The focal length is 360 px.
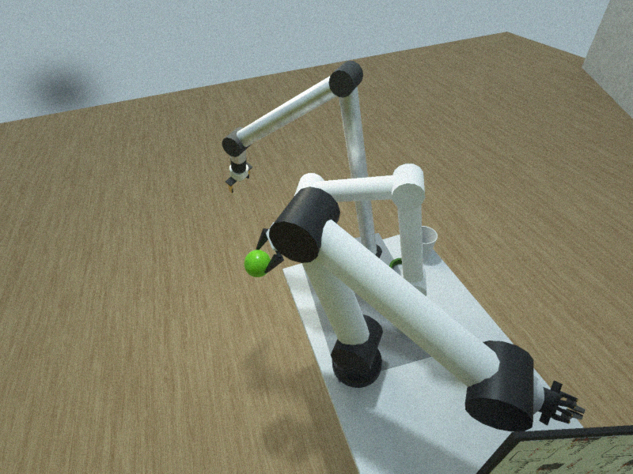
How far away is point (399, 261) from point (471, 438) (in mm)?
589

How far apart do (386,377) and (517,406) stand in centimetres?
46.2

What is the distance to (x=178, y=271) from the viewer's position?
238.8 centimetres

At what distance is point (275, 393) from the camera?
1.759 m

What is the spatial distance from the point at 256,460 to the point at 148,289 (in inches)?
49.58

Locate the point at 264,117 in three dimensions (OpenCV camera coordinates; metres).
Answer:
(-0.130, -0.301, 0.910)

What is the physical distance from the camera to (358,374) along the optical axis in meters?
0.992

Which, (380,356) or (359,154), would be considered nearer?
(359,154)

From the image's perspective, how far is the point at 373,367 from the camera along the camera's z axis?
100.4 centimetres

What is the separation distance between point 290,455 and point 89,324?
1406 millimetres

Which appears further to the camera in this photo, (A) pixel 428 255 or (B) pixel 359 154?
(A) pixel 428 255

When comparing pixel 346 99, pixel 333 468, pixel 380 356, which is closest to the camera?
pixel 346 99

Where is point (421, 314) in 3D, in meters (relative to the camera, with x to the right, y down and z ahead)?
(0.191, 0.141, 0.661)

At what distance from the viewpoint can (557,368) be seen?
176.7cm

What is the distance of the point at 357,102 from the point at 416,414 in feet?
2.610

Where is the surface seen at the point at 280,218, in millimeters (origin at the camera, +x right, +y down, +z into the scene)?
(-69, -35, 692)

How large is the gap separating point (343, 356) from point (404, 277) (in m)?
0.265

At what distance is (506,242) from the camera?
7.875ft

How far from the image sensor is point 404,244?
0.887 m

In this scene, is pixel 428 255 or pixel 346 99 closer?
pixel 346 99

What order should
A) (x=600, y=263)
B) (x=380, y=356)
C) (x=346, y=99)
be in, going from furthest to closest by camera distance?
(x=600, y=263) → (x=380, y=356) → (x=346, y=99)

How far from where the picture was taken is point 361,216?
1022mm

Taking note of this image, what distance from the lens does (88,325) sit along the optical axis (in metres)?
2.118
